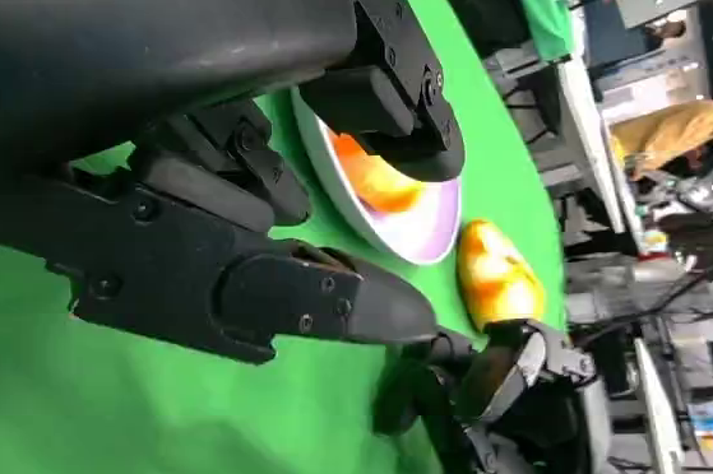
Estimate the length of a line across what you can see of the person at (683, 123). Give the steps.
True size ≈ 28.2 cm
Edges: (678, 104), (692, 152)
Apparent size = √((692 − 678)² + (152 − 104)²) = 50 px
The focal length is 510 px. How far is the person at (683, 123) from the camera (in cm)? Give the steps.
Depth = focal length × true size / apparent size = 510 × 28.2 / 50 = 287.6 cm
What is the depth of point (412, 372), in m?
0.27
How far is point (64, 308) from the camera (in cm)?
14.7
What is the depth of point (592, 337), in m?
2.69
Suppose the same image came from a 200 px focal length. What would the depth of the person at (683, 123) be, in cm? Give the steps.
Depth = focal length × true size / apparent size = 200 × 28.2 / 50 = 112.8 cm
